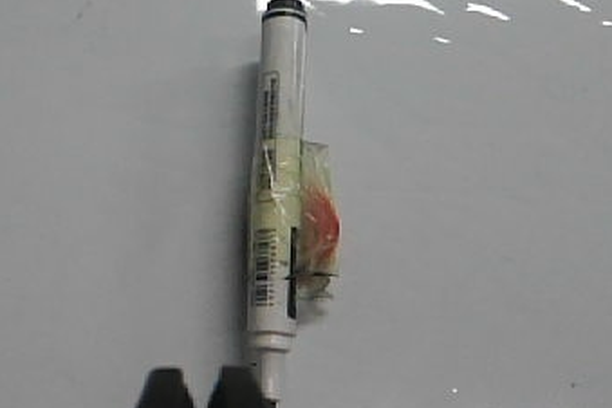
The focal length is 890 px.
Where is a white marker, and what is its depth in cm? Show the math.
Position in the image: (277, 174)
Endpoints: (250, 200), (300, 201)
Apparent size = sqrt((300 - 250)^2 + (201 - 200)^2) = 50 px
Real size: about 1.6 cm
Depth = focal length * real size / apparent size = 890 * 1.6 / 50 = 28.5 cm
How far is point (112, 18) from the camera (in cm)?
31.9
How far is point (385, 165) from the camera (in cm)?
30.5
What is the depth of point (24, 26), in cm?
31.8
